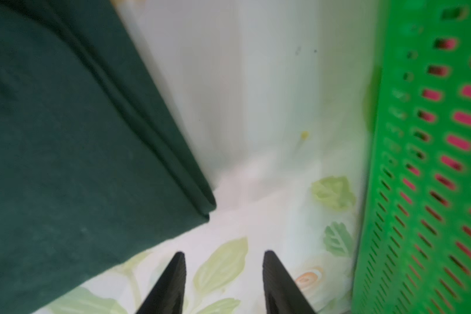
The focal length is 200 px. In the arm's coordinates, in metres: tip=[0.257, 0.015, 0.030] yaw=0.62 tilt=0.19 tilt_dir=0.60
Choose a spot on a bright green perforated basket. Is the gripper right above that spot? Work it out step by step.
Bright green perforated basket: at (433, 264)
Where the gripper would land: (218, 221)
Error right in the image ≈ 0.085 m
Error up in the image ≈ 0.009 m (measured in the arm's xy plane; from this camera angle, the point appears below the landing spot)
Image right, in the arm's axes = (cos(yaw), sin(yaw)) = (cos(0.62), sin(0.62)) = (0.814, 0.581)
Image up, in the arm's axes = (-sin(yaw), cos(yaw)) = (-0.581, 0.814)
Move = error right × image right + error up × image up = 0.085 × (0.814, 0.581) + 0.009 × (-0.581, 0.814) = (0.064, 0.057) m
Goal = tip + move = (0.257, 0.015) + (0.064, 0.057) = (0.321, 0.072) m
Length of the move = √(0.064² + 0.057²) = 0.086 m
Lined up (within 0.02 m)? 0.086 ≥ 0.02, so no
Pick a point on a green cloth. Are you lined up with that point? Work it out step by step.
Green cloth: at (76, 178)
Where the gripper would land: (218, 221)
Error right in the image ≈ -0.062 m
Error up in the image ≈ 0.038 m
Image right, in the arm's axes = (cos(yaw), sin(yaw)) = (cos(0.62), sin(0.62)) = (0.814, 0.581)
Image up, in the arm's axes = (-sin(yaw), cos(yaw)) = (-0.581, 0.814)
Move = error right × image right + error up × image up = -0.062 × (0.814, 0.581) + 0.038 × (-0.581, 0.814) = (-0.073, -0.005) m
Goal = tip + move = (0.257, 0.015) + (-0.073, -0.005) = (0.184, 0.010) m
Length of the move = √((-0.073)² + (-0.005)²) = 0.073 m
Lined up (within 0.02 m)? 0.073 ≥ 0.02, so no
